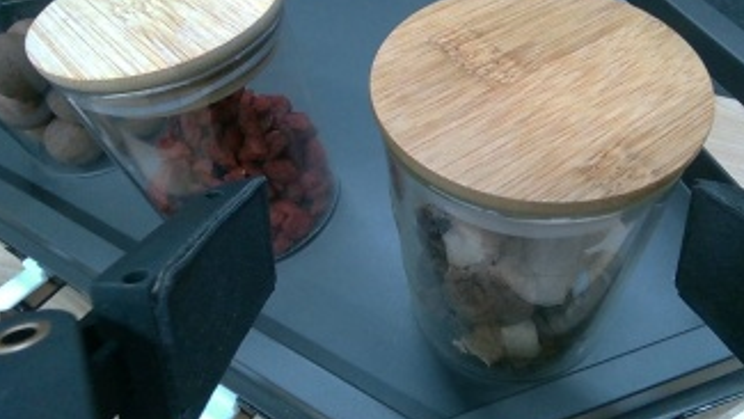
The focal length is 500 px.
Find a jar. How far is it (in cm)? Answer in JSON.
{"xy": [152, 42], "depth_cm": 12.1}
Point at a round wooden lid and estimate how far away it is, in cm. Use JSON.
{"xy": [168, 12], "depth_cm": 13.0}
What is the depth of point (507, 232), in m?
0.09
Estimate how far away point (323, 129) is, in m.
0.22
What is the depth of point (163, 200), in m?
0.15
